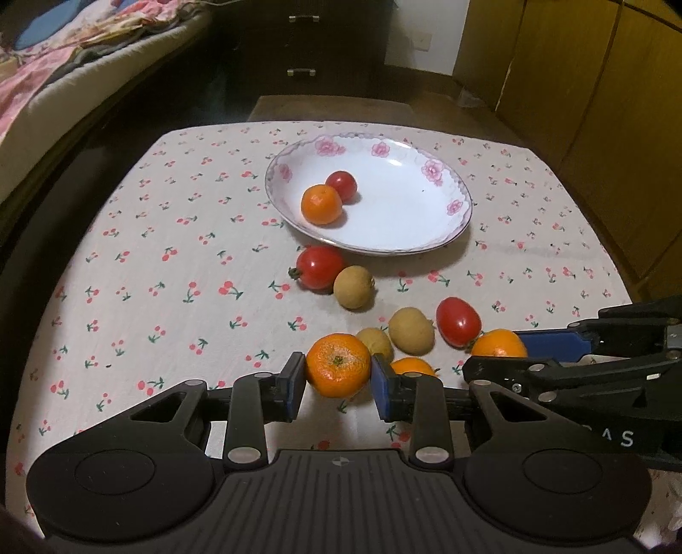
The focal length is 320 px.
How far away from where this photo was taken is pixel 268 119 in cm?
43.4

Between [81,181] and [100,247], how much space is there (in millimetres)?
118

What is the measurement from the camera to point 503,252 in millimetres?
278

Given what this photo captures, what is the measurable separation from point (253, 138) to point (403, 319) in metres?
0.310

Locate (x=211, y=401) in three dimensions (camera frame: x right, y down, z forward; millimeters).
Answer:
(-42, 37, 92)

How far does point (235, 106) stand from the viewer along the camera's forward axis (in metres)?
0.945

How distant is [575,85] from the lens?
0.574 metres

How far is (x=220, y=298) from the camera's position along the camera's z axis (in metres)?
0.220

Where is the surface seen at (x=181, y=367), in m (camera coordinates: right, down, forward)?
(-0.103, 0.052, 0.185)

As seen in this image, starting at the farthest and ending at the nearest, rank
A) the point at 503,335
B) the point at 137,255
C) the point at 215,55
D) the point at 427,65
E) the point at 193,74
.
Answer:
the point at 427,65
the point at 215,55
the point at 193,74
the point at 137,255
the point at 503,335

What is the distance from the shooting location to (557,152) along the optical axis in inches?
28.88

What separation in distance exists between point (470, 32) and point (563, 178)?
0.840 metres

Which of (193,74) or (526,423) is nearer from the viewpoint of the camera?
(526,423)

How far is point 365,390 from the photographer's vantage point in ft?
0.627

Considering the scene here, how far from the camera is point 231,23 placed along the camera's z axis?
69.6 cm

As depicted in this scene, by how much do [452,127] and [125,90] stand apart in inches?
44.55

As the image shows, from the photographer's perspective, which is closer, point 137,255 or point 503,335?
point 503,335

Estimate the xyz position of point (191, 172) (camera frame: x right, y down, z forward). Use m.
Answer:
(-0.168, -0.130, 0.315)

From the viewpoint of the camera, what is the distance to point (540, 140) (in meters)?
0.793

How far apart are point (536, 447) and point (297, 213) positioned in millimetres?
245

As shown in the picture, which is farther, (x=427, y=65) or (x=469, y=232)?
(x=427, y=65)

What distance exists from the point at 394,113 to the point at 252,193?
33.1 centimetres

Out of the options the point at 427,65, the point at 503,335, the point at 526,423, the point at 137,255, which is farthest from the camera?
the point at 427,65
